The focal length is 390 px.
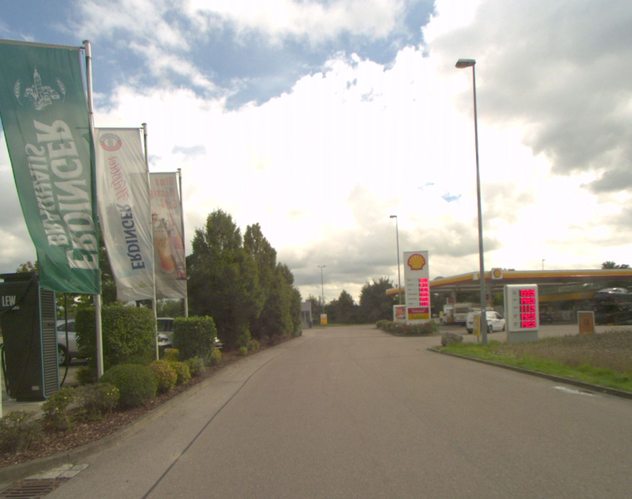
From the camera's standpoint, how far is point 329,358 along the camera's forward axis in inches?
611

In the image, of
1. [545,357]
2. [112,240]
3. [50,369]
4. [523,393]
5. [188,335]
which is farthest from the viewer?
[545,357]

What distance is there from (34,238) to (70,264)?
68 centimetres

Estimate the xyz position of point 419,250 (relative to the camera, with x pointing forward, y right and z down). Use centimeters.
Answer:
(3477, 871, 26)

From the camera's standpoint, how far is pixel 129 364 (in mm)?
8044

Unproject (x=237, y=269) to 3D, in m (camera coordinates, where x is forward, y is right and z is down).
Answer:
(15.57, -3.16, 0.83)

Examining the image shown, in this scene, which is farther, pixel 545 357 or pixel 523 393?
pixel 545 357

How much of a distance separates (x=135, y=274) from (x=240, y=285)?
602 centimetres

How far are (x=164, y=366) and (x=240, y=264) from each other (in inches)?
276

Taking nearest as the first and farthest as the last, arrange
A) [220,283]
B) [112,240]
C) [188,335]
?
1. [112,240]
2. [188,335]
3. [220,283]

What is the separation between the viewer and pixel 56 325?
7.11 meters

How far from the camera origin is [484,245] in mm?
17168

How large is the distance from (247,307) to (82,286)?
9.17 m

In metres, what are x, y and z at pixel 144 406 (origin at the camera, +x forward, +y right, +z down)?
(6.20, -2.93, 2.63)

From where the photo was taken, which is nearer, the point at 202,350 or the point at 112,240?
the point at 112,240

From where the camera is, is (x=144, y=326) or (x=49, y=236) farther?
(x=144, y=326)

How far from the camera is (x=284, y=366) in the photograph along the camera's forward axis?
44.5 feet

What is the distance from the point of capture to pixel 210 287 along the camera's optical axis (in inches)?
593

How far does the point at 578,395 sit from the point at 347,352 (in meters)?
11.0

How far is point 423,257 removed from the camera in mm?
34482

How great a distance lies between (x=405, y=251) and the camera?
1371 inches

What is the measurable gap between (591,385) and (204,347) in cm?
935

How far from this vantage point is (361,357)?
1567 cm
